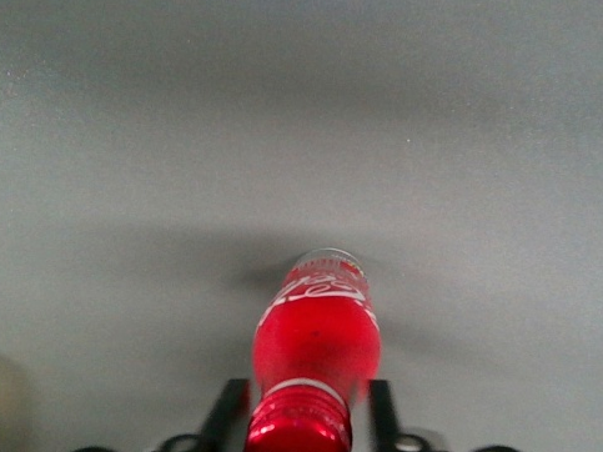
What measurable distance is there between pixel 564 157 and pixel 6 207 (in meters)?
0.340

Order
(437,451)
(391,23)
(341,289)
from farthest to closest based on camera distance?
(391,23), (341,289), (437,451)

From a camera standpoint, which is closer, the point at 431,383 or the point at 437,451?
the point at 437,451

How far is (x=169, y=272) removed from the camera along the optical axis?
0.303 m

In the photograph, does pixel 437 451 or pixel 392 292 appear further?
pixel 392 292

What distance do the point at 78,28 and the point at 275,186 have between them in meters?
0.148

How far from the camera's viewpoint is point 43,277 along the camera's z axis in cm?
31.0

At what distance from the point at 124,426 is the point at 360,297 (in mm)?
212

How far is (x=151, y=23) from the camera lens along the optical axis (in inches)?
11.38

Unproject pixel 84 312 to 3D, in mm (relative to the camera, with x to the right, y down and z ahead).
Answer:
(-137, 55, 310)

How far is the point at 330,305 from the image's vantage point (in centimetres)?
17.2

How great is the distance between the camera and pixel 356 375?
0.154 meters

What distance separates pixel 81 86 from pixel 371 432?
0.875 feet

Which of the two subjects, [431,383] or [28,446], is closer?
[431,383]

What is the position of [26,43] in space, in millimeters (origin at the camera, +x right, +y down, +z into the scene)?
(-162, -108, 297)

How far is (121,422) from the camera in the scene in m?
0.315

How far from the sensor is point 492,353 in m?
0.290

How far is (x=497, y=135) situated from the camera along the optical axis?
27.7 centimetres

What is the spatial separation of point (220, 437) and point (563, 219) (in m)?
0.242

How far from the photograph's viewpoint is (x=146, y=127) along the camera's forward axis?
0.295 m

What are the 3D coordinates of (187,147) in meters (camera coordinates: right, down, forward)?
(-0.067, -0.047, 0.294)

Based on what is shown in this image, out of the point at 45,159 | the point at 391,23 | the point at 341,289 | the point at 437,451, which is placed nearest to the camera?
the point at 437,451

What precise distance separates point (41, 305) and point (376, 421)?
0.873 feet
